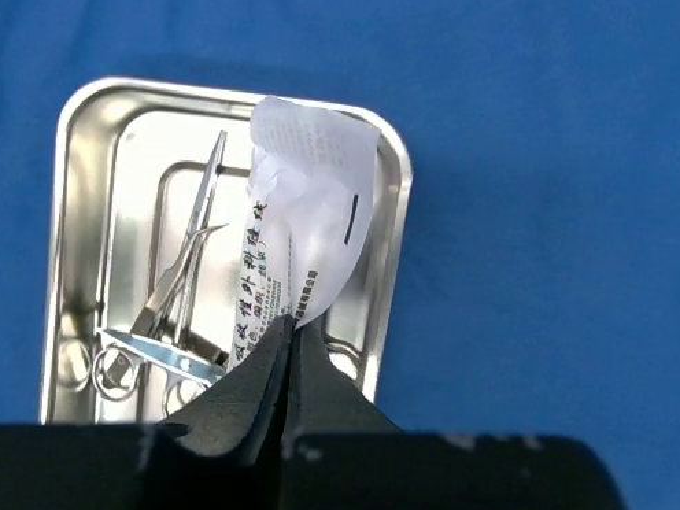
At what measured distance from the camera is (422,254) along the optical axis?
0.274 meters

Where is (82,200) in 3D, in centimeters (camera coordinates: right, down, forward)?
(-12.6, -2.7, 25.9)

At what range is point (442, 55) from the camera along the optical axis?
0.263 metres

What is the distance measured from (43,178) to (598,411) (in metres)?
0.315

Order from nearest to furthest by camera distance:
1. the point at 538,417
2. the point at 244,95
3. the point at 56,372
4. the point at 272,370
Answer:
the point at 272,370
the point at 244,95
the point at 56,372
the point at 538,417

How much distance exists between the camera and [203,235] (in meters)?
0.278

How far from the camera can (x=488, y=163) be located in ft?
0.876

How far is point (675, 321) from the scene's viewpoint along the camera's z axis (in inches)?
10.61

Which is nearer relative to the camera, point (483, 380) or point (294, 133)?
point (294, 133)

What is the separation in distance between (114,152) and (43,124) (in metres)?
0.043

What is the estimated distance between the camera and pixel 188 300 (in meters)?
0.282

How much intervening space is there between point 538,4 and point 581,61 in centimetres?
3.3

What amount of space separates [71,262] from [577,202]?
0.813 feet

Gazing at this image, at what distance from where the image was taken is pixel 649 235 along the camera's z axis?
0.266 metres

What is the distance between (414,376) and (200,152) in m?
0.160

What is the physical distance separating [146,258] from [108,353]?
0.190ft

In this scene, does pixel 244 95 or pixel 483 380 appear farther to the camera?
pixel 483 380

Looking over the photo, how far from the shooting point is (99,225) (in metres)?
0.278

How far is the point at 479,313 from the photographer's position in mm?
276

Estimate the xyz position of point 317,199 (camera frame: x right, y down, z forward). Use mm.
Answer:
(-6, -15, 142)

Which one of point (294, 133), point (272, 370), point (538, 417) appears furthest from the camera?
point (538, 417)

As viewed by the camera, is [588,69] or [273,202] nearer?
[273,202]

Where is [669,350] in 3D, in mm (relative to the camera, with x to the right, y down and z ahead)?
(164, 47, 271)
